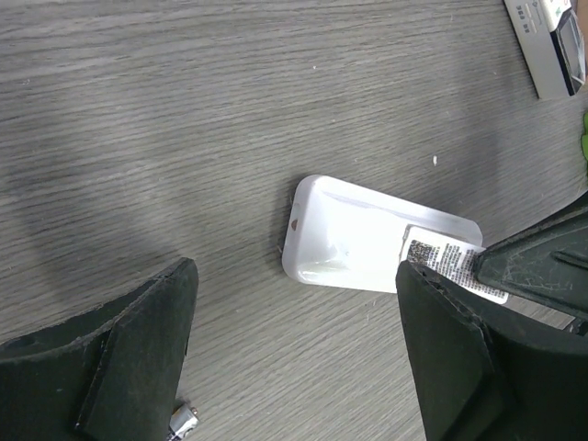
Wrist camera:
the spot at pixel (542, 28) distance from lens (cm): 24.7
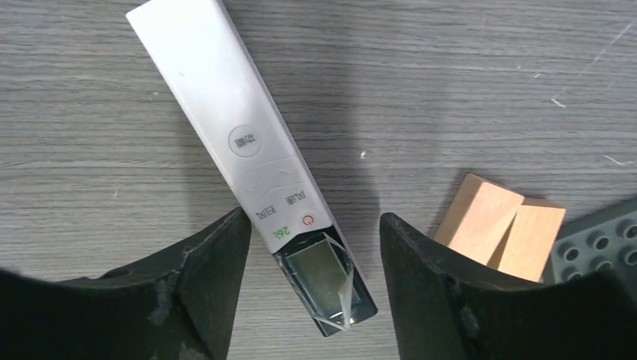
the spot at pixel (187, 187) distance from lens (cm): 14.8
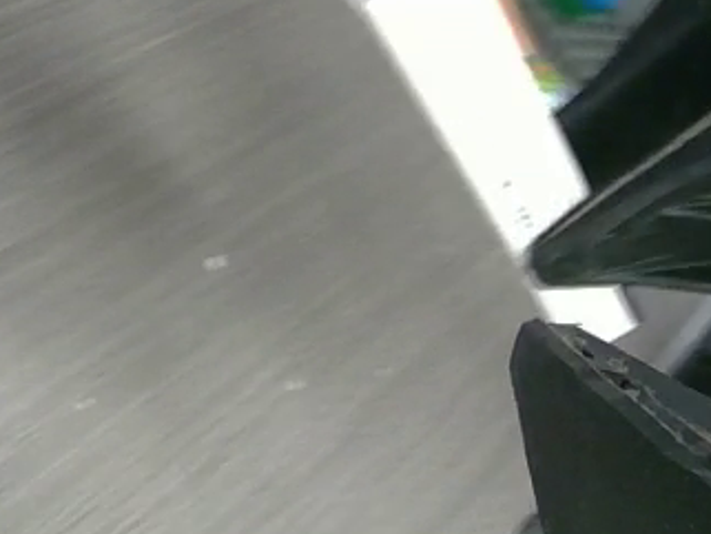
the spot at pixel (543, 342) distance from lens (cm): 13.7
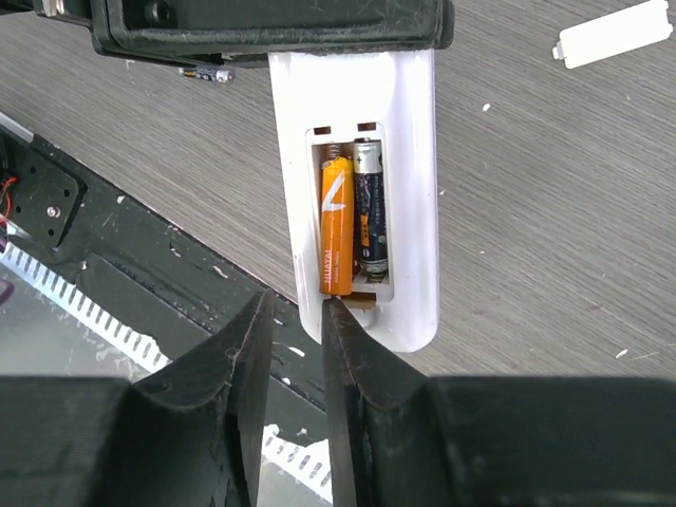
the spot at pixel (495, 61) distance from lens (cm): 30.4
